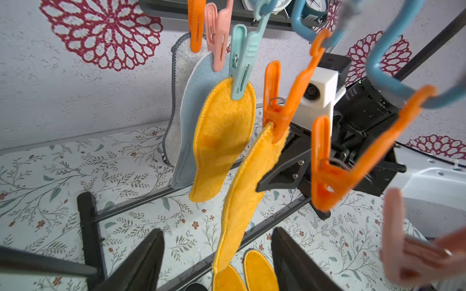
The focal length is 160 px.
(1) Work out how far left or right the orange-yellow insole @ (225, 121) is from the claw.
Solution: Right by 0.5cm
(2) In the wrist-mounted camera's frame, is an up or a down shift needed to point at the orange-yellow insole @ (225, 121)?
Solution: Up
